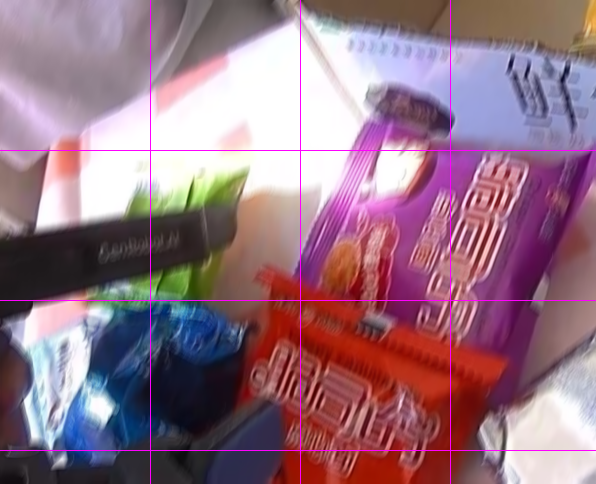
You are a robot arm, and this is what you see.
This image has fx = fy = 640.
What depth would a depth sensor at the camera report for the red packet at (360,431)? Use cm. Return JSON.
{"value_cm": 19.4}
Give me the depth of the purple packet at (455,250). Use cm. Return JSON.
{"value_cm": 20.6}
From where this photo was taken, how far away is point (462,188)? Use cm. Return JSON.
{"value_cm": 21.3}
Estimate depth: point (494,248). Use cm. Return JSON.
{"value_cm": 19.9}
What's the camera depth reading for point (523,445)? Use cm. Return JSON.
{"value_cm": 17.2}
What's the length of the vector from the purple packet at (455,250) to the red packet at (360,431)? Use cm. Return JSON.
{"value_cm": 6.6}
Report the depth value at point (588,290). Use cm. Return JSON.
{"value_cm": 20.7}
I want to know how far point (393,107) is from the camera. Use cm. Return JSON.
{"value_cm": 25.8}
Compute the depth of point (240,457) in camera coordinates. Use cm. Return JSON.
{"value_cm": 10.8}
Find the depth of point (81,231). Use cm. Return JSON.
{"value_cm": 17.3}
